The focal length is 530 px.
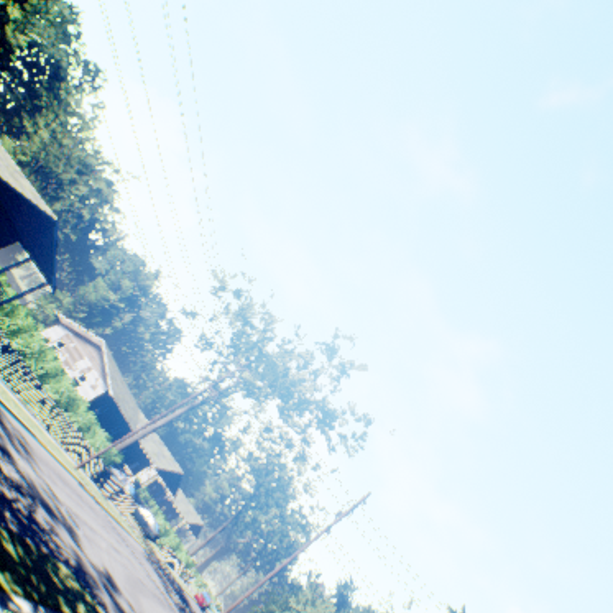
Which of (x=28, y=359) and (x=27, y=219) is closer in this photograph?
(x=27, y=219)

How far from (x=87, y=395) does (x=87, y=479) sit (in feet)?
66.5

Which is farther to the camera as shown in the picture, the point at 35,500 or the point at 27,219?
the point at 27,219

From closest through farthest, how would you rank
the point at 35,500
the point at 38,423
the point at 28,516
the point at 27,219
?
the point at 28,516 < the point at 35,500 < the point at 38,423 < the point at 27,219

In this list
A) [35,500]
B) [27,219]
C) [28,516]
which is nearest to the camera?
[28,516]

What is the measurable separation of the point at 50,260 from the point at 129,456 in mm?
34505

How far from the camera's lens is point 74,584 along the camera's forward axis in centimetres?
1380

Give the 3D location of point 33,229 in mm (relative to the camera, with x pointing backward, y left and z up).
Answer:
(-34547, 16653, 4545)

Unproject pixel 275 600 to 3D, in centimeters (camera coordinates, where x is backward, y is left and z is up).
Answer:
(-2778, 161, -1617)

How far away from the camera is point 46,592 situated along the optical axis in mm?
11180

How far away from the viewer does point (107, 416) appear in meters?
55.8

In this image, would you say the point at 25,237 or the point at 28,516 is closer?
the point at 28,516

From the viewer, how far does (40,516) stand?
15488mm

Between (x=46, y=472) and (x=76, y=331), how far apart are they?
1506 inches

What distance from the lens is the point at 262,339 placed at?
50.2m

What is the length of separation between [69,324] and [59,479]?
37.0 metres

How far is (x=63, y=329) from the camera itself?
5724cm

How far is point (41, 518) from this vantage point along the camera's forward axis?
15.6 meters

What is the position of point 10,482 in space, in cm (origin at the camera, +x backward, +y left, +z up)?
(-1494, 810, -495)

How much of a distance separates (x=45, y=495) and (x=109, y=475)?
70.2 ft

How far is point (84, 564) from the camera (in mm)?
16973

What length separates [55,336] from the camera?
56.7 m

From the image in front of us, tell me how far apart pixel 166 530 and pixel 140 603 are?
4930 centimetres
